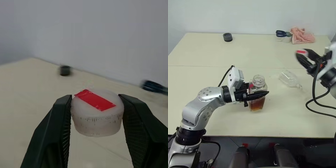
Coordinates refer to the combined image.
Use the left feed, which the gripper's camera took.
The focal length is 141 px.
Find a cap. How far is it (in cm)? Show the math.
Location: (96, 111)
Edges: (71, 110), (122, 116)
Span in the image = √((122 - 71)² + (116 - 110)²) = 51 px
Real span ≈ 3.1 cm
Depth = focal length · real span / span in the image = 141 · 3.1 / 51 = 8.6 cm
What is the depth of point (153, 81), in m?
0.532
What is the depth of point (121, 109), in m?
0.085
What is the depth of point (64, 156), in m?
0.065
